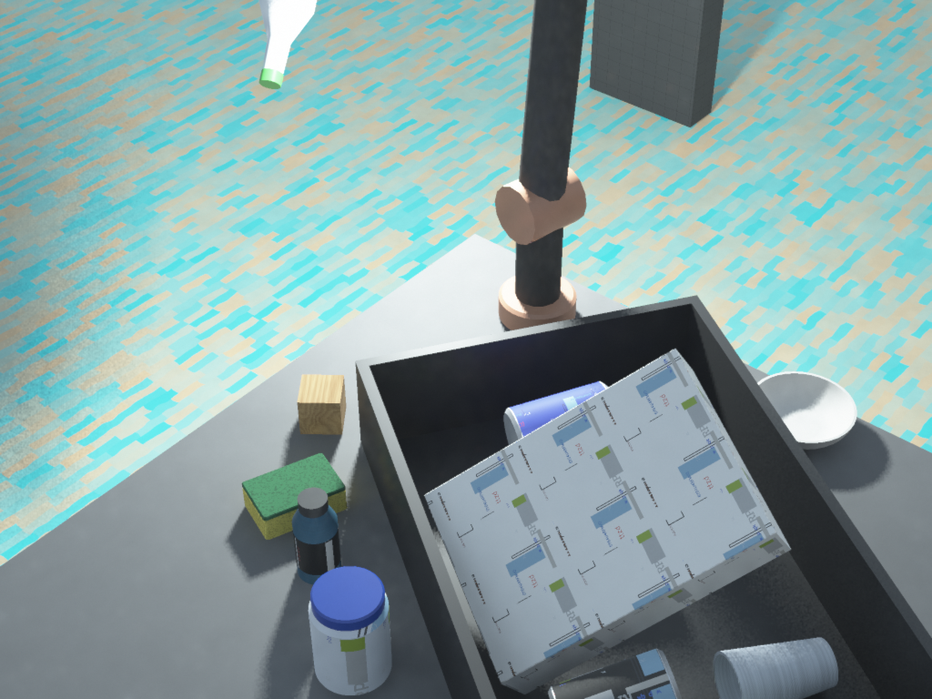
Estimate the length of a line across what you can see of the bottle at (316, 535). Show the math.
True span ≈ 4.3 cm
Endpoints: (294, 538), (337, 533)
Span in pixels = sqrt((337 - 294)^2 + (538 - 533)^2) = 43 px
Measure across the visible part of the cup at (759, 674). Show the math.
True span ≈ 11.5 cm
Endpoints: (714, 681), (837, 664)
Span in pixels = sqrt((837 - 714)^2 + (681 - 664)^2) = 124 px
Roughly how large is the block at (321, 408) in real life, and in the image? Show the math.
True span ≈ 6.6 cm
Endpoints: (321, 433), (322, 375)
Span in pixels = sqrt((322 - 321)^2 + (433 - 375)^2) = 58 px
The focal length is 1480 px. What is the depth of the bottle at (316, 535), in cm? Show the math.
Distance from the camera = focal length * true span / span in pixels = 1480 * 4.3 / 43 = 148.0 cm
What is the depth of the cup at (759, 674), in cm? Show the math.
Distance from the camera = focal length * true span / span in pixels = 1480 * 11.5 / 124 = 137.3 cm
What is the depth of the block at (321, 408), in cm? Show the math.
Distance from the camera = focal length * true span / span in pixels = 1480 * 6.6 / 58 = 168.4 cm
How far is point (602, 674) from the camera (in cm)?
132.6
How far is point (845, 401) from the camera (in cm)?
169.3
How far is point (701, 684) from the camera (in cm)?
141.7
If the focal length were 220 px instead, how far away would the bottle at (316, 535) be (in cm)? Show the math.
Distance from the camera = focal length * true span / span in pixels = 220 * 4.3 / 43 = 22.0 cm
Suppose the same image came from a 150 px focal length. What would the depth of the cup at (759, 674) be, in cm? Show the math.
Distance from the camera = focal length * true span / span in pixels = 150 * 11.5 / 124 = 13.9 cm
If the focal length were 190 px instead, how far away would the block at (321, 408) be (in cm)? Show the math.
Distance from the camera = focal length * true span / span in pixels = 190 * 6.6 / 58 = 21.6 cm
